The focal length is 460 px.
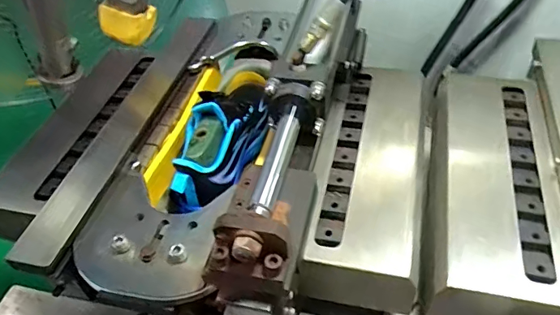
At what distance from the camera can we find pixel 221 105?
59.5cm

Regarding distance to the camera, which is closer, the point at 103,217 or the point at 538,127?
the point at 103,217

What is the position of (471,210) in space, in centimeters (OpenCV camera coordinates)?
(21.2, 5.9, 51.1)

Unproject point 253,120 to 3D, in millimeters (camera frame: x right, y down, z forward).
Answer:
(-38, -54, 671)

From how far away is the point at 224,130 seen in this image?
591 mm

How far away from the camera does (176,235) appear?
49.9 cm

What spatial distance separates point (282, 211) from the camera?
482mm

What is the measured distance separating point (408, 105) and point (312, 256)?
27.4 cm

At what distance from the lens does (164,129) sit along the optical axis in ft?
2.104

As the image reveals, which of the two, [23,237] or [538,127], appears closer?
[23,237]

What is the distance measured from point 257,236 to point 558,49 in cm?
54.9

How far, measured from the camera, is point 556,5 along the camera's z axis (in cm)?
78.6

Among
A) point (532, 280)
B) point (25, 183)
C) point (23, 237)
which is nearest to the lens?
point (532, 280)

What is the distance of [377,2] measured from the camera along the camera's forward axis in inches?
29.75

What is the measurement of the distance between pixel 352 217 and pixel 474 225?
0.428 feet

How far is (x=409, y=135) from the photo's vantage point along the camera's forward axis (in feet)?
1.961

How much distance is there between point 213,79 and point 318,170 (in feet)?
0.882

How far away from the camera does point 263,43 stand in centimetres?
73.1

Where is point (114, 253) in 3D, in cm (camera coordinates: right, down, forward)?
(-17.1, 10.0, 47.7)

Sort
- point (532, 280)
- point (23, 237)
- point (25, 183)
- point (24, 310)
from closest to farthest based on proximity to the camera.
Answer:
point (532, 280) → point (23, 237) → point (24, 310) → point (25, 183)

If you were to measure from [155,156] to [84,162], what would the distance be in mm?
88

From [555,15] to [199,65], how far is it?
24.19 inches
